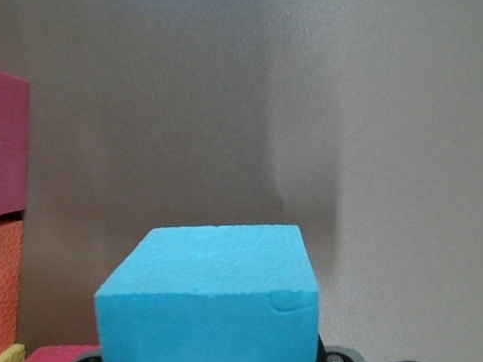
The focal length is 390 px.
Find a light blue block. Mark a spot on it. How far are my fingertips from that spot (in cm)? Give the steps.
Where the fingertips would meet: at (224, 322), depth ≈ 16.4 cm
Light blue block: at (209, 310), depth ≈ 9.8 cm
Forward = object depth − fingertip depth = 9.8 − 16.4 = -6.6 cm
Right of the fingertips ≈ 0.0 cm
Down from the fingertips ≈ -2.7 cm
Total distance = √(forward² + right² + down²) = √((-6.6)² + 0.0² + (-2.7)²) = 7.1 cm
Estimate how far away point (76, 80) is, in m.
0.178
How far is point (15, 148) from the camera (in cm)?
17.1
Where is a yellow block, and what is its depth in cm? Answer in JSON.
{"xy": [13, 355], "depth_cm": 17.5}
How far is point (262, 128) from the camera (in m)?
0.178
